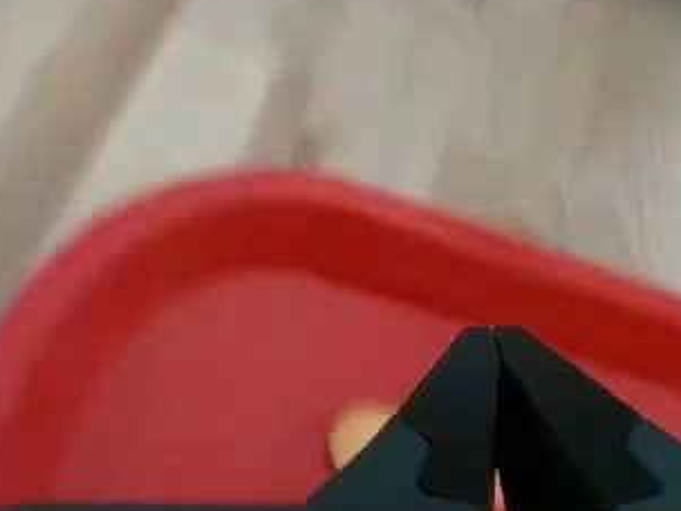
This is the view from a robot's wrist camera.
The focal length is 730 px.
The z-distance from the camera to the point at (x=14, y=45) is 21.3 centimeters.
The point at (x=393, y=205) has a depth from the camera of 19.4 centimeters.
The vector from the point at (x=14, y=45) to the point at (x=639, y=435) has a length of 20.4 centimeters.
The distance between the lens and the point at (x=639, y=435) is 6.7 centimeters.
